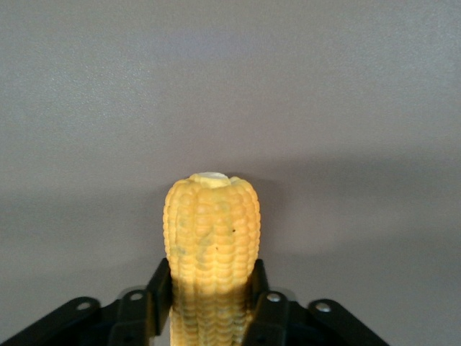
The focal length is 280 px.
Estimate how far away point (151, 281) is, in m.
0.13
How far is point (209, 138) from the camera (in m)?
0.16
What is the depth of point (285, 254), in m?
0.17
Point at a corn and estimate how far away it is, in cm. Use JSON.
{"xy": [212, 218], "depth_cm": 12.6}
